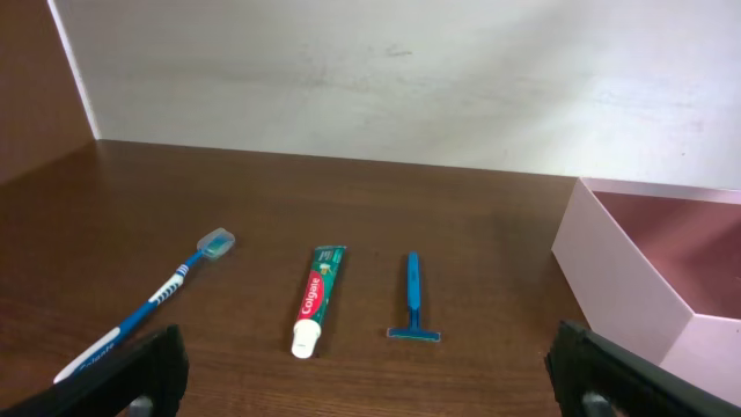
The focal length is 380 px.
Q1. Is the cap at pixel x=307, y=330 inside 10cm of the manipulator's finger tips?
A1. No

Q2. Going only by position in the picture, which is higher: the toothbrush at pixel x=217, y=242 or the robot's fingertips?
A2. The toothbrush at pixel x=217, y=242 is higher in the picture.

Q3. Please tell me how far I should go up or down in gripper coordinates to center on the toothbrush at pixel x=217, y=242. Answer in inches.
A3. You'd move 5in down.

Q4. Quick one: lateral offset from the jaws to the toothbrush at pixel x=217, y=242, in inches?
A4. About 6in left.

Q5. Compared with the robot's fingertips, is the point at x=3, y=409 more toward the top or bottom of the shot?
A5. The point at x=3, y=409 is nearer the bottom of the shot than the robot's fingertips.

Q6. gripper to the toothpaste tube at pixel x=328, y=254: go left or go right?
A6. The answer is left.

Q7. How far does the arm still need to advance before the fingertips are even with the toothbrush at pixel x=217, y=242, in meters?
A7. Around 0.26m forward.

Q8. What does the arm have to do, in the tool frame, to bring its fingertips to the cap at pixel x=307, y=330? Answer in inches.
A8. Shift 2in left, 5in down and 6in forward.

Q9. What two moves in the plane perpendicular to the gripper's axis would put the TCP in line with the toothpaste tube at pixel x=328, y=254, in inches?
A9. Move 2in left and 5in down.

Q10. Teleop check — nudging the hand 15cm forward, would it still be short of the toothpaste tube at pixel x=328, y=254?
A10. Yes

